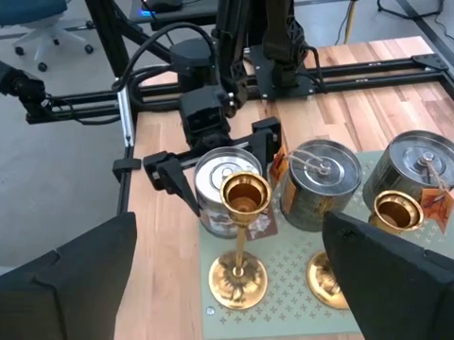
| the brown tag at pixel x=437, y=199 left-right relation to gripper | Right |
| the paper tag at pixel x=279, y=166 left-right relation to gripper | Right |
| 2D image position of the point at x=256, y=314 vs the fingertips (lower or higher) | Lower |
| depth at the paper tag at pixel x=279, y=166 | 36.8cm |
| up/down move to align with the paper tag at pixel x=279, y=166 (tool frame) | 6.7cm down |
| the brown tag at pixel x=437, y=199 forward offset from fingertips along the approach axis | 18.4cm |
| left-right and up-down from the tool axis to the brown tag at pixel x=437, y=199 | 22.8cm to the right; 7.9cm down |
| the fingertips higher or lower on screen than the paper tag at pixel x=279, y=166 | Lower |
